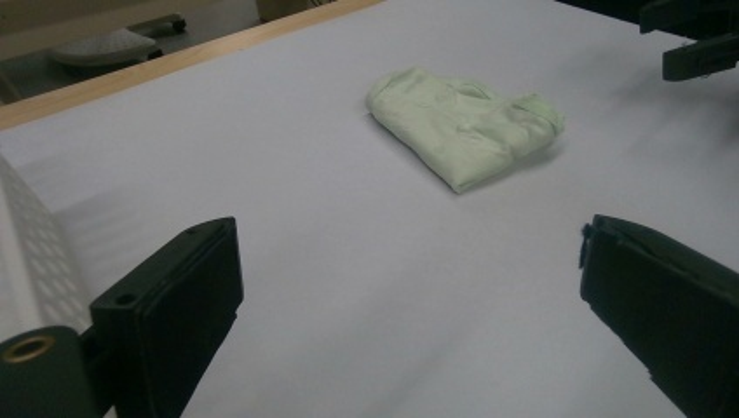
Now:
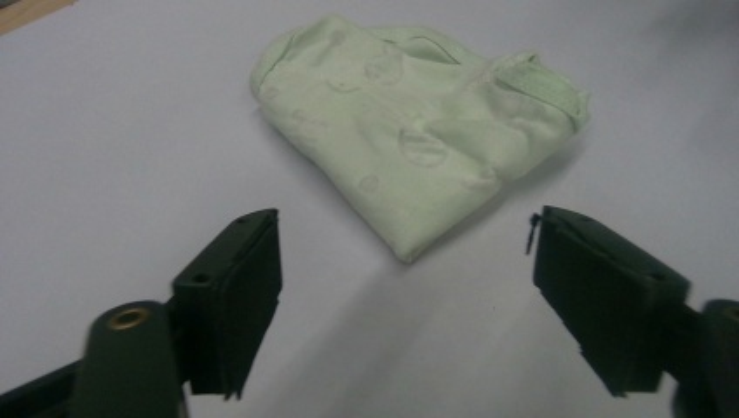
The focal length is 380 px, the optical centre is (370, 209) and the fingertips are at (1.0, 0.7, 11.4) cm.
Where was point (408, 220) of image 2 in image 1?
[461, 167]
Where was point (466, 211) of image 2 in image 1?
[492, 169]
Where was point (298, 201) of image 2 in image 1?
[392, 161]
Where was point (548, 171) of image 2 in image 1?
[539, 160]
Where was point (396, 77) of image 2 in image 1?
[453, 103]
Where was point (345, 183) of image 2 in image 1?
[425, 149]
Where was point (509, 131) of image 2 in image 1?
[518, 128]
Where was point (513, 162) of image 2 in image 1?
[520, 145]
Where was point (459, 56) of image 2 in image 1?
[490, 95]
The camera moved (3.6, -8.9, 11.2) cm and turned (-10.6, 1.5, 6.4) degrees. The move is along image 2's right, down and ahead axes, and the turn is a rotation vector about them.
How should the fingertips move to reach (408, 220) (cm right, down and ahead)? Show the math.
In image 1: (461, 167)
Lens distortion: small
With the camera's turn undone = (461, 167) rotated by (10.6, -1.5, -6.4) degrees = (445, 84)
Disparity in y = 84 - 220 = -136 px
Pixels from centre = 84 - 209 = -125 px
Depth = (focal length × move down - pixels from centre × move ahead) / disparity = (380 × (-8.9) - (-125) × 11.2) / (-136) = (-3382 - (-1400)) / (-136) = -1982 / (-136) = 14.6 cm
Right of the camera = (x - centre x) × depth / focal length = (408 - 370) × 14.6 / 380 = 1.5 cm
Down from the camera = (y - centre y) × depth / focal length = (220 - 209) × 14.6 / 380 = 0.4 cm
From the fingertips = (right, down, depth) - fingertips = (1.5, 0.4, 14.6) - (1.0, 0.7, 11.4) = (0.5, -0.3, 3.2) cm
Between the fingers? no
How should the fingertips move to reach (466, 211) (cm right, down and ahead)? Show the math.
In image 1: (492, 169)
Lens distortion: small
With the camera's turn undone = (492, 169) rotated by (10.6, -1.5, -6.4) degrees = (476, 83)
Disparity in y = 83 - 211 = -128 px
Pixels from centre = 83 - 209 = -126 px
Depth = (focal length × move down - pixels from centre × move ahead) / disparity = (380 × (-8.9) - (-126) × 11.2) / (-128) = (-3382 - (-1411.2)) / (-128) = -1970.8 / (-128) = 15.4 cm
Right of the camera = (x - centre x) × depth / focal length = (466 - 370) × 15.4 / 380 = 3.9 cm
Down from the camera = (y - centre y) × depth / focal length = (211 - 209) × 15.4 / 380 = 0.1 cm
From the fingertips = (right, down, depth) - fingertips = (3.9, 0.1, 15.4) - (1.0, 0.7, 11.4) = (2.9, -0.6, 4.0) cm
Between the fingers? no
